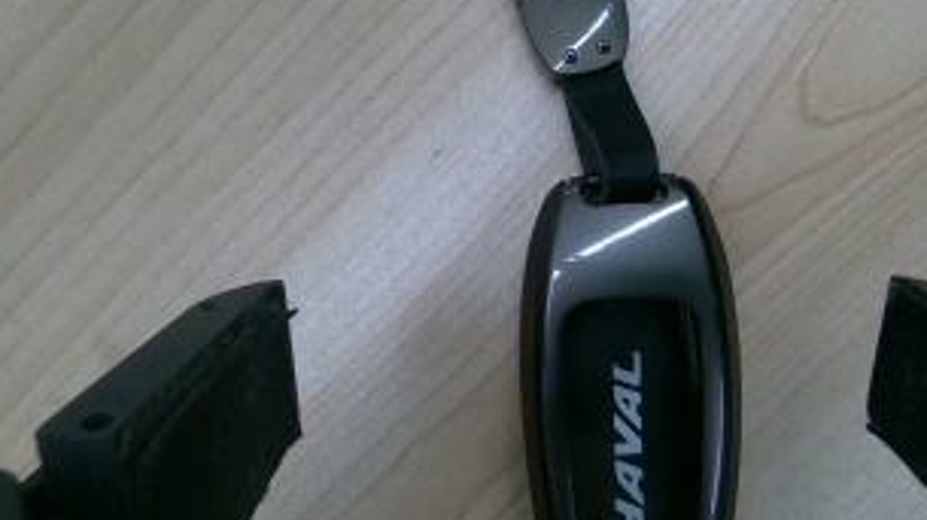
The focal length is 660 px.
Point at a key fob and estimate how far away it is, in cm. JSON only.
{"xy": [633, 427], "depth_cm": 11.9}
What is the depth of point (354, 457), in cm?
14.2
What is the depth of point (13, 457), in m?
0.148
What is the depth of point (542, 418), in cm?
12.0
